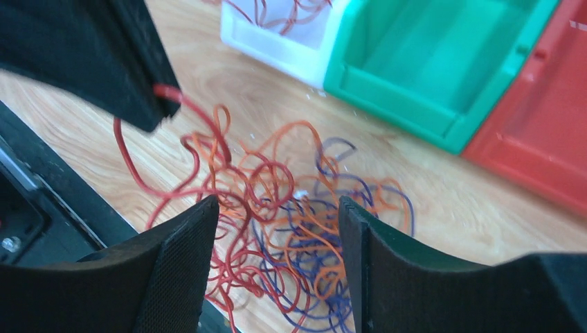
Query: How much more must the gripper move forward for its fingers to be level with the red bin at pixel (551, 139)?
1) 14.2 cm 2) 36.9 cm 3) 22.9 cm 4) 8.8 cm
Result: 4)
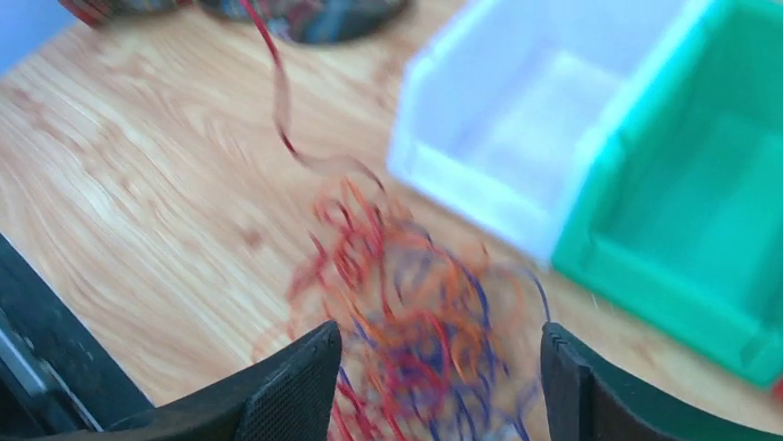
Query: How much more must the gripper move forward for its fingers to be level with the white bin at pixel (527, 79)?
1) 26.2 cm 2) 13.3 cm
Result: 1)
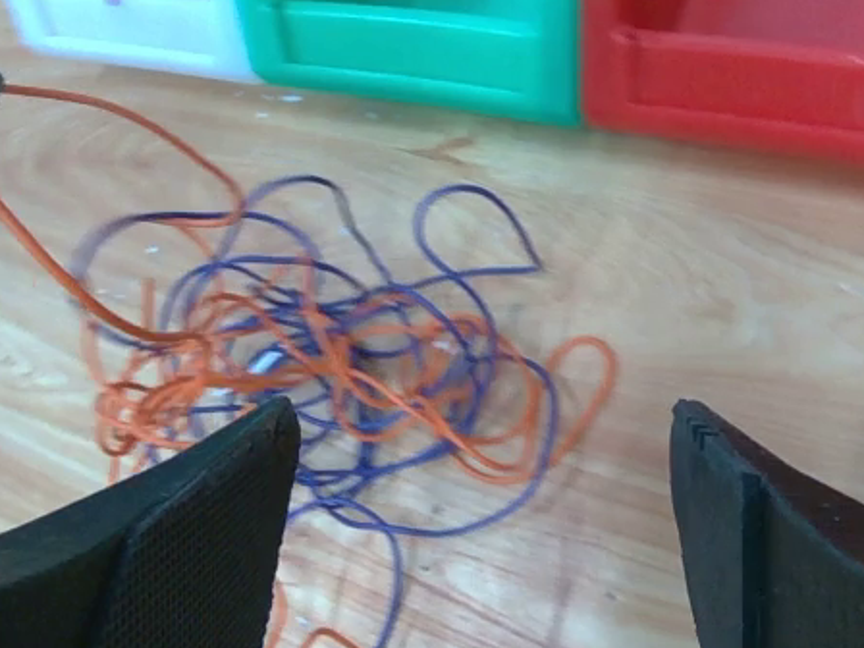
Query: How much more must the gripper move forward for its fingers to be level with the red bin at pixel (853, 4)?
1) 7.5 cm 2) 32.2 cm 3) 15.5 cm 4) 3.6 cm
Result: 3)
